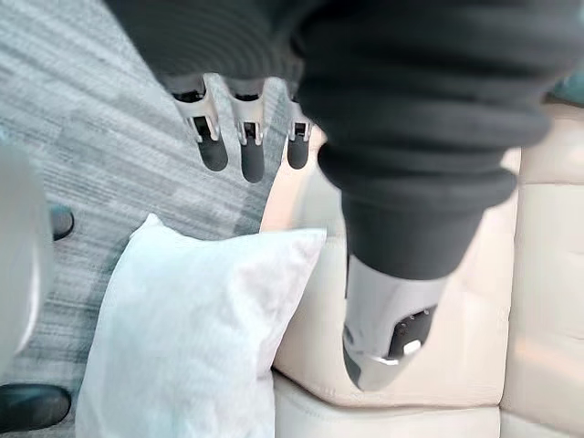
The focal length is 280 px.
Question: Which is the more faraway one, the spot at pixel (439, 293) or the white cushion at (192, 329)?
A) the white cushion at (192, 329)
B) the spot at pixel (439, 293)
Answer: A

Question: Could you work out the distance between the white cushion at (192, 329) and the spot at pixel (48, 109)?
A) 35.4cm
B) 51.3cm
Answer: B

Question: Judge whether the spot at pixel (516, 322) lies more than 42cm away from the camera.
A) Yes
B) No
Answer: A

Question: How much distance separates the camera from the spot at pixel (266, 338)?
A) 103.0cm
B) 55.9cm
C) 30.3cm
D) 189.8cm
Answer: C

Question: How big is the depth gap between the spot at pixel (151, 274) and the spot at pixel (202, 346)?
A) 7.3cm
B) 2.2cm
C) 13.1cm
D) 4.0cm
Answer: C

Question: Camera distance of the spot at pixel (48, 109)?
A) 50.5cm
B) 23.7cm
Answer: A

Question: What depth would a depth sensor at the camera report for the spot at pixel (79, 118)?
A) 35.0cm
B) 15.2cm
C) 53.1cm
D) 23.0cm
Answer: C

